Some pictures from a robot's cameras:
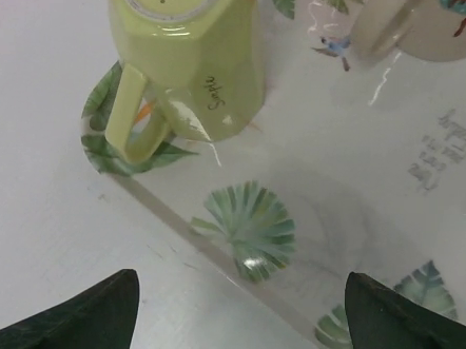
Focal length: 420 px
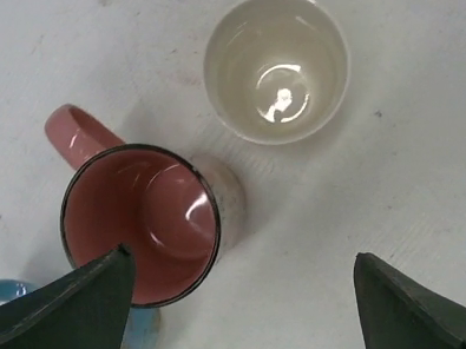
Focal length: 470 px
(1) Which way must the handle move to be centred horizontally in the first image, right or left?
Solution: right
